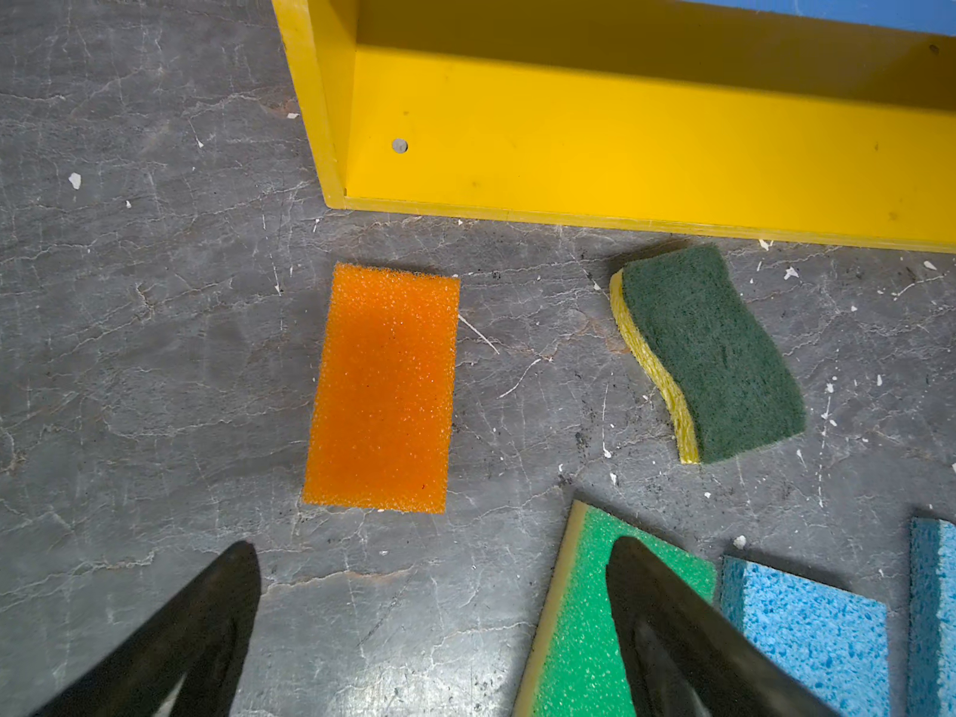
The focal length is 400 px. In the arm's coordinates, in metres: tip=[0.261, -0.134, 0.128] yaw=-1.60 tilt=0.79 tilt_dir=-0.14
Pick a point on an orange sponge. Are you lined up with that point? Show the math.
Orange sponge: pixel (382, 411)
Spot straight below the gripper: (410, 524)
Error right in the image ≈ -0.015 m
Error up in the image ≈ 0.050 m
Image right, in the arm's axes = (cos(yaw), sin(yaw)) = (cos(-1.60), sin(-1.60)) = (-0.029, -1.000)
Image up, in the arm's axes = (-sin(yaw), cos(yaw)) = (1.000, -0.029)
Move = error right × image right + error up × image up = -0.015 × (-0.029, -1.000) + 0.050 × (1.000, -0.029) = (0.050, 0.014) m
Target = tip + move = (0.261, -0.134) + (0.050, 0.014) = (0.311, -0.120) m
Distance to move = √(0.050² + 0.014²) = 0.052 m
Lined up (within 0.02 m)? 0.052 ≥ 0.02, so no
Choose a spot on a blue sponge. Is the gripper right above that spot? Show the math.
Blue sponge: pixel (812, 625)
Spot straight below the gripper: (410, 524)
Error right in the image ≈ 0.196 m
Error up in the image ≈ -0.045 m
Image right, in the arm's axes = (cos(yaw), sin(yaw)) = (cos(-1.60), sin(-1.60)) = (-0.029, -1.000)
Image up, in the arm's axes = (-sin(yaw), cos(yaw)) = (1.000, -0.029)
Move = error right × image right + error up × image up = 0.196 × (-0.029, -1.000) + (-0.045) × (1.000, -0.029) = (-0.051, -0.195) m
Target = tip + move = (0.261, -0.134) + (-0.051, -0.195) = (0.210, -0.329) m
Distance to move = √((-0.051)² + (-0.195)²) = 0.202 m
Lined up (within 0.02 m)? 0.202 ≥ 0.02, so no
